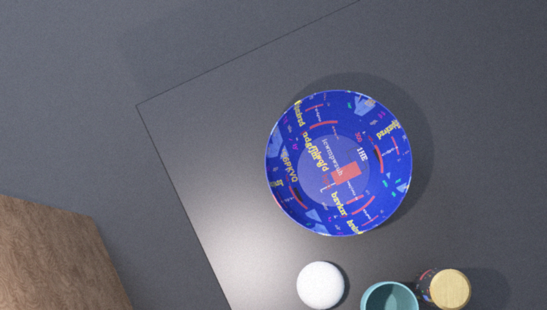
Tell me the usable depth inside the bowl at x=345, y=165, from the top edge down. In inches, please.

3.7

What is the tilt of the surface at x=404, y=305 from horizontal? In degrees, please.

82

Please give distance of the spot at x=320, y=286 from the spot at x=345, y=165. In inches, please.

7.4

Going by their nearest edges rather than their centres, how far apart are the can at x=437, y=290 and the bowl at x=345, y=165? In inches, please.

3.6

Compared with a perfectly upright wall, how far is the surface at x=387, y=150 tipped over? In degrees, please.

34

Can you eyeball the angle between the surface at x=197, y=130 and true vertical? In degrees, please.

90

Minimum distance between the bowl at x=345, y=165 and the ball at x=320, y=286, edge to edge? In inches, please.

1.7

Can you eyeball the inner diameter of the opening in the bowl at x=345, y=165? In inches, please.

7.7

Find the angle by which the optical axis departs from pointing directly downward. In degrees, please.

8

